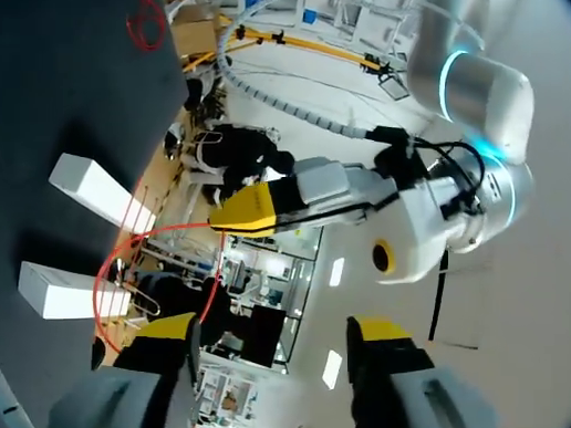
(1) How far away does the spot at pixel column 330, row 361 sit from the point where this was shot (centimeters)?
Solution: 333.8 cm.
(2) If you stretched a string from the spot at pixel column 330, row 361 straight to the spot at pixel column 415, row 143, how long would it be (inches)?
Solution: 162.2 in.
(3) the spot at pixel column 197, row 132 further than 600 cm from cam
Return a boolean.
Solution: False
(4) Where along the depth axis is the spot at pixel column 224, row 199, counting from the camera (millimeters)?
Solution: 3431 mm.
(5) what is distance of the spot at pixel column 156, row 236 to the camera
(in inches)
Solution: 84.2 in.
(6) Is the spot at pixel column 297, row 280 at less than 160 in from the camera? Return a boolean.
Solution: False
